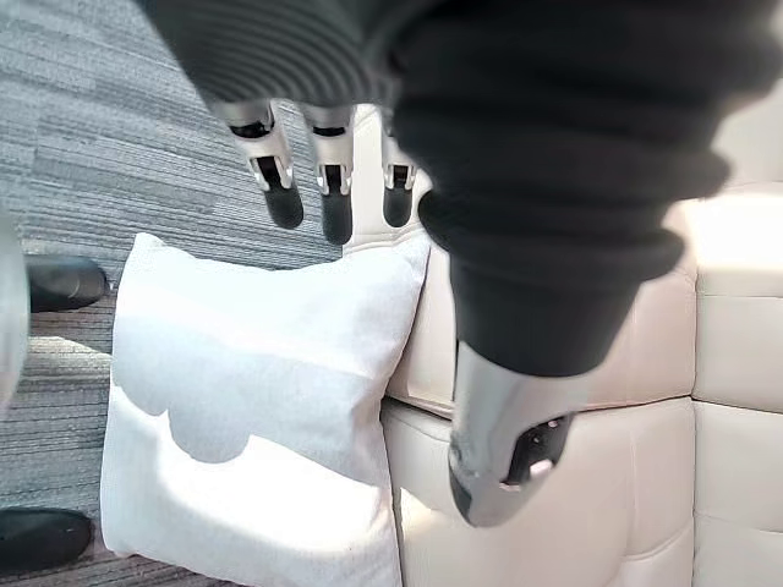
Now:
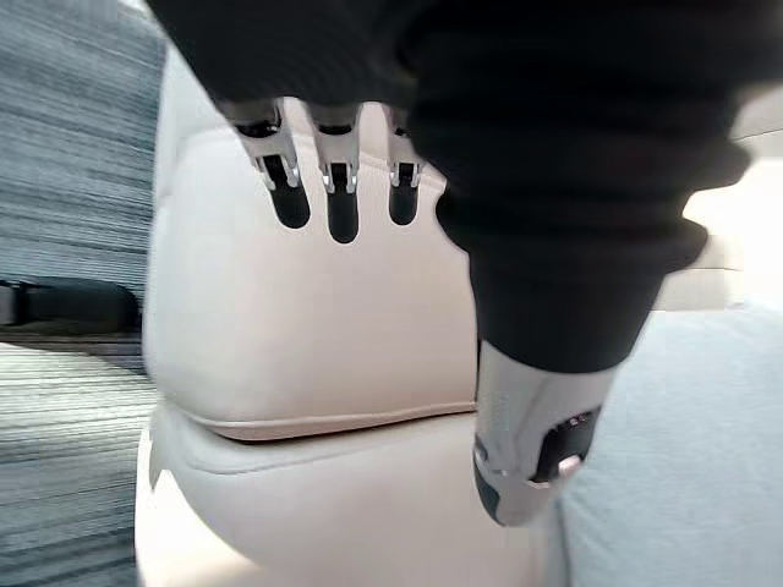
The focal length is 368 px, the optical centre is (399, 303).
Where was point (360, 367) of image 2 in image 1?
hidden
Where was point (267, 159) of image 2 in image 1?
on the gripper
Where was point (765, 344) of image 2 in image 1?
out of view
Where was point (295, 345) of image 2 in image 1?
hidden
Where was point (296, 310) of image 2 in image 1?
hidden
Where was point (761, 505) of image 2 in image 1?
out of view
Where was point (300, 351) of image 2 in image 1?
hidden
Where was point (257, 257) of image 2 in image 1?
hidden
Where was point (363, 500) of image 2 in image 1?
hidden
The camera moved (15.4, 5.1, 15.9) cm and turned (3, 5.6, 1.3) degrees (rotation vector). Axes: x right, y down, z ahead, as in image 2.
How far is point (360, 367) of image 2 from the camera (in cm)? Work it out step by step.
In image 1: hidden, so can't triangulate
Depth ≈ 22.7 cm
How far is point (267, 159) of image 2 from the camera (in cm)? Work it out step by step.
In image 1: it moves with the camera, so can't triangulate
Depth ≈ 12.3 cm
